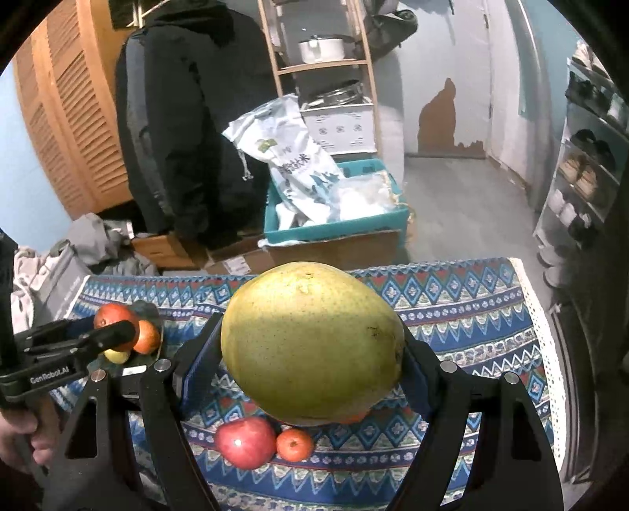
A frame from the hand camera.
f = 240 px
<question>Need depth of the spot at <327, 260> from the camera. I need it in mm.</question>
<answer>623 millimeters.</answer>
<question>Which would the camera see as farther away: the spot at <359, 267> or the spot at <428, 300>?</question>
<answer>The spot at <359, 267>.</answer>
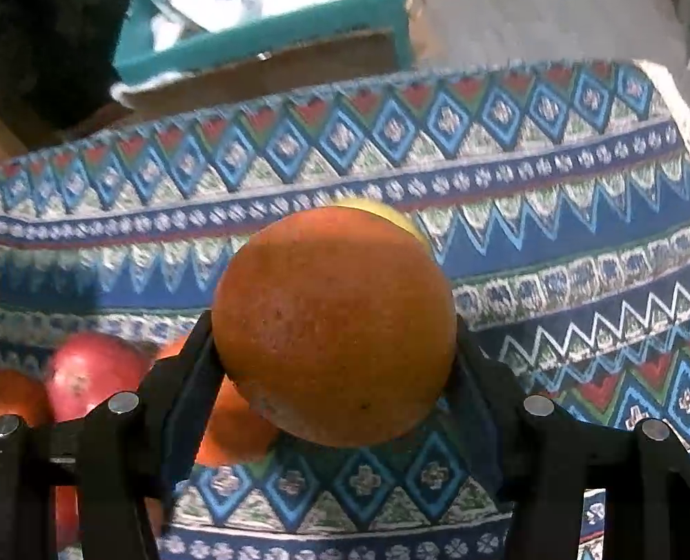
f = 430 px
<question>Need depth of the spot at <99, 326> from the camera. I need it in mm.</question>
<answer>250 millimeters.</answer>
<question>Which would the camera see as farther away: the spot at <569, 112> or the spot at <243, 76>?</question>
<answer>The spot at <243, 76>.</answer>
